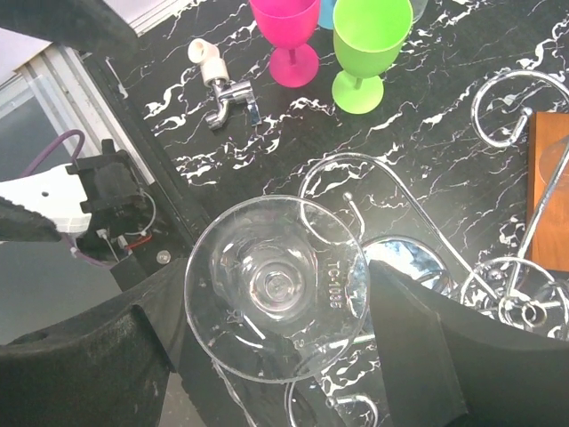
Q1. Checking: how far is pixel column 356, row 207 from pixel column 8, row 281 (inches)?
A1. 21 in

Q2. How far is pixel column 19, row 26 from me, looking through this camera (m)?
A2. 0.16 m

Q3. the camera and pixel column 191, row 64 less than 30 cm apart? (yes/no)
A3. no

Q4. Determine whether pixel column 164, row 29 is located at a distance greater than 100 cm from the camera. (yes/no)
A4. no

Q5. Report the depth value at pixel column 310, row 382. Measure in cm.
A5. 51 cm

